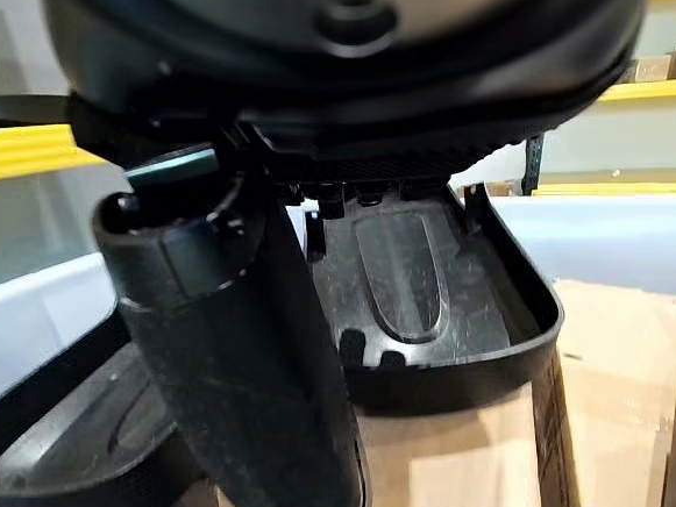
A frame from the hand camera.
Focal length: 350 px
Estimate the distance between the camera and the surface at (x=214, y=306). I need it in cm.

6.4 centimetres

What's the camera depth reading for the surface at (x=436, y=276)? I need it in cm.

21.9 centimetres

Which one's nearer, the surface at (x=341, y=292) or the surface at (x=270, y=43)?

the surface at (x=270, y=43)

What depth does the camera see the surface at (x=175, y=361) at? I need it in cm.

6.6 centimetres

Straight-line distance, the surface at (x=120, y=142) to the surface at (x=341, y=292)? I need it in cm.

15.1 centimetres

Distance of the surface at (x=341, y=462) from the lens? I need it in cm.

8.6 centimetres

